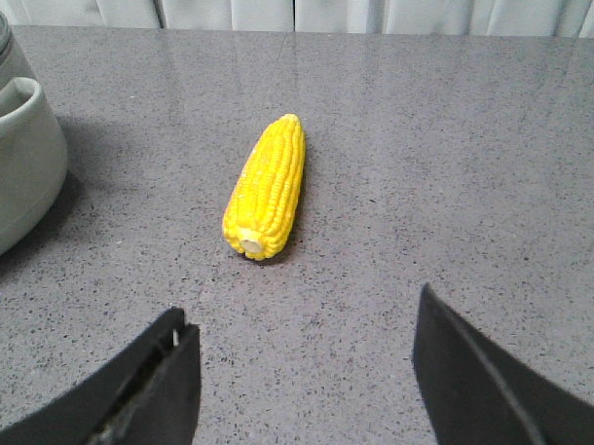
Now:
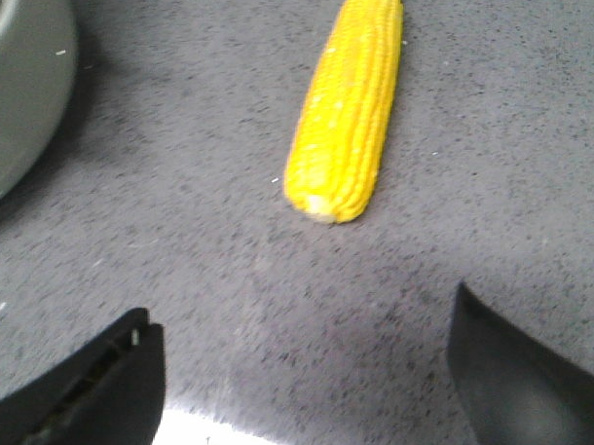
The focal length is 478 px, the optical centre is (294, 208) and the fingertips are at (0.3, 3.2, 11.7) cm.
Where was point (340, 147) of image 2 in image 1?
[261, 194]
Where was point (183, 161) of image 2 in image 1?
[144, 235]
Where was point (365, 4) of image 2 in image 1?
[276, 128]
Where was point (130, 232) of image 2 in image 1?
[96, 284]
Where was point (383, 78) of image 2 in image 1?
[291, 162]
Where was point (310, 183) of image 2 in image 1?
[240, 218]
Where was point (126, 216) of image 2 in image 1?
[93, 274]
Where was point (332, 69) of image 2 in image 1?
[254, 158]
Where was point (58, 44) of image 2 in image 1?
[56, 150]
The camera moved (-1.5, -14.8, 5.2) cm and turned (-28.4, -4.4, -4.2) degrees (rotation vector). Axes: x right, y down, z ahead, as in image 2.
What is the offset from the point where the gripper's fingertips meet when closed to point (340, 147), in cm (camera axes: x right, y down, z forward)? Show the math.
Match in image 1: (261, 194)
Lens distortion: small
With the camera's turn undone = (261, 194) rotated by (28.4, 4.4, 4.2) degrees = (307, -70)
Shift in y = -70 - 147 = -217 px
Pixels from centre = -70 - 208 = -278 px
Depth = (focal length * move down - pixels from centre * move ahead) / shift = (478 * (-14.8) - (-278) * 5.2) / (-217) = (-7074.4 - (-1445.6)) / (-217) = -5628.8 / (-217) = 25.9 cm
Right of the camera = (x - centre x) * depth / focal length = (340 - 294) * 25.9 / 478 = 2.5 cm
Down from the camera = (y - centre y) * depth / focal length = (147 - 208) * 25.9 / 478 = -3.3 cm
Offset = (right, down, depth) - fingertips = (2.5, -3.3, 25.9) - (0.3, 3.2, 11.7) = (2.2, -6.5, 14.2) cm
If I closed now, would that point be between the fingertips? no
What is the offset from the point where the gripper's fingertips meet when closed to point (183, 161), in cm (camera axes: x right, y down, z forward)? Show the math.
Match in image 1: (144, 235)
Lens distortion: small
With the camera's turn undone = (144, 235) rotated by (28.4, 4.4, 4.2) degrees = (178, -26)
Shift in y = -26 - 161 = -187 px
Pixels from centre = -26 - 208 = -234 px
Depth = (focal length * move down - pixels from centre * move ahead) / shift = (478 * (-14.8) - (-234) * 5.2) / (-187) = (-7074.4 - (-1216.8)) / (-187) = -5857.6 / (-187) = 31.3 cm
Right of the camera = (x - centre x) * depth / focal length = (183 - 294) * 31.3 / 478 = -7.3 cm
Down from the camera = (y - centre y) * depth / focal length = (161 - 208) * 31.3 / 478 = -3.1 cm
Offset = (right, down, depth) - fingertips = (-7.3, -3.1, 31.3) - (0.3, 3.2, 11.7) = (-7.6, -6.3, 19.6) cm
If I closed now, would that point be between the fingertips? no
